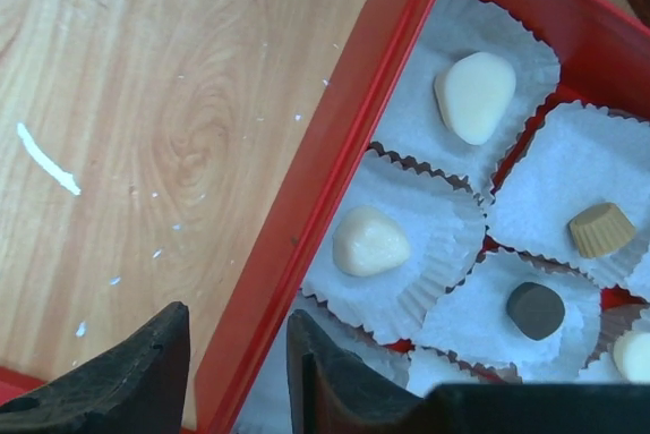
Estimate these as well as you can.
For a grab at the centre of this view, which way would the grab be too far relative to the red box at pixel [629, 71], left or right?
[A] left
[B] right
A

Camera's-eye view: which sideways move, left or right, would risk hitting the white crinkled paper cup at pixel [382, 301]?
[A] right
[B] left
A

